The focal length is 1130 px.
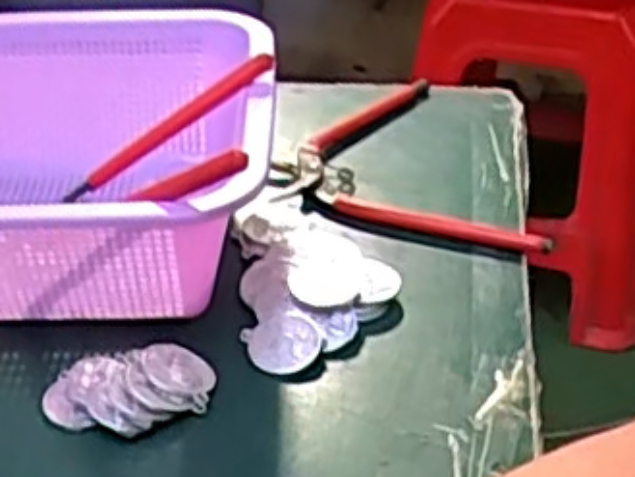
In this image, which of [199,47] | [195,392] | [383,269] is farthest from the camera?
[199,47]

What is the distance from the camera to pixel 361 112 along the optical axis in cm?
62.5

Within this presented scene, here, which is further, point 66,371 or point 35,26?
point 35,26

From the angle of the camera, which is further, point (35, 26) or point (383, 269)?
point (35, 26)

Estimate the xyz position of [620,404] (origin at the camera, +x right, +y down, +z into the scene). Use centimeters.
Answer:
(44.2, 24.4, 168.0)

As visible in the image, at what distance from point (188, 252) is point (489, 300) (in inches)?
5.37

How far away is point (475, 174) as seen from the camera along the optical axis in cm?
57.8

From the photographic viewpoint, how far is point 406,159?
58.7cm

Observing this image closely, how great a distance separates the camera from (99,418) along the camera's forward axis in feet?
1.351

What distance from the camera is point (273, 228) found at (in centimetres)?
51.6

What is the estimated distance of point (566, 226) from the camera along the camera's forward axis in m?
1.548

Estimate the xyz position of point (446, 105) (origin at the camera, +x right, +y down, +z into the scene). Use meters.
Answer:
(0.071, -0.073, 0.636)

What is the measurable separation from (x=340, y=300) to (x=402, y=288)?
0.032 m

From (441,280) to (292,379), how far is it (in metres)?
0.095

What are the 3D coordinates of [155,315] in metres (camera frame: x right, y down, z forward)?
(-0.067, 0.032, 0.460)

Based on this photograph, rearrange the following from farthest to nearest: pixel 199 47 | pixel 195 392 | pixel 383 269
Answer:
pixel 199 47
pixel 383 269
pixel 195 392

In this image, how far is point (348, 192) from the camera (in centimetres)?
55.5

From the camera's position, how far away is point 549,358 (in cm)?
164.3

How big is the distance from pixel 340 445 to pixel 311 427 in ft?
0.044

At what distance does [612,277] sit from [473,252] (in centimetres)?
117.5

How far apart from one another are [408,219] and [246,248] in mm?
79

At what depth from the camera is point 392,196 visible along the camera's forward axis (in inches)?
21.93

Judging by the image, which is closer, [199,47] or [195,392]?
[195,392]
